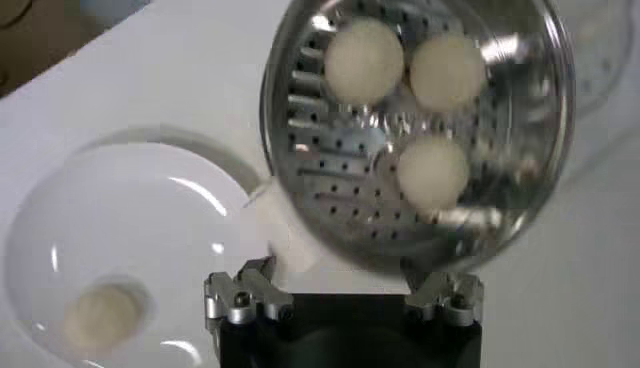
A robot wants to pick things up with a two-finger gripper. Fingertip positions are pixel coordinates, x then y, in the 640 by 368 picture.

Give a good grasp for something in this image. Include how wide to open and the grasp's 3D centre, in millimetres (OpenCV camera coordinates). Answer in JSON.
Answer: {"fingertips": [[416, 212], [447, 132]], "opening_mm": 89, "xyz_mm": [113, -13, 341]}

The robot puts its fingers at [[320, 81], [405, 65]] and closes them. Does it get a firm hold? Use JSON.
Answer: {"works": true}

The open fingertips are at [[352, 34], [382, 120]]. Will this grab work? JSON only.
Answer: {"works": false, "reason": "finger_hits_object"}

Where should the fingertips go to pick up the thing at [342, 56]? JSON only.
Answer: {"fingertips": [[337, 22], [385, 105]]}

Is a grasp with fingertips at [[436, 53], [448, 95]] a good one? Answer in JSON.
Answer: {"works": false, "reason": "too_narrow"}

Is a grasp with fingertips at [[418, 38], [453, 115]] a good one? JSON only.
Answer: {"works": true}

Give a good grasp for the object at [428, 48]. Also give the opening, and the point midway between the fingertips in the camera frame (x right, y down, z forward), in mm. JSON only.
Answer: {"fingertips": [[430, 30], [453, 116]], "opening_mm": 90, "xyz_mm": [122, -114, 336]}

